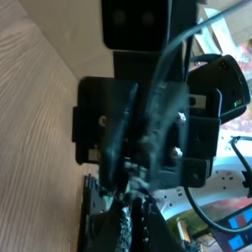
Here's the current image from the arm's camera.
- further back: the spot at (35, 37) or the spot at (164, 43): The spot at (35, 37).
- further back: the spot at (164, 227) or the spot at (66, 22): The spot at (66, 22).
- further back: the spot at (231, 75) or the spot at (77, 232): The spot at (77, 232).
- the spot at (47, 96) depth from viewpoint: 62.4 centimetres.
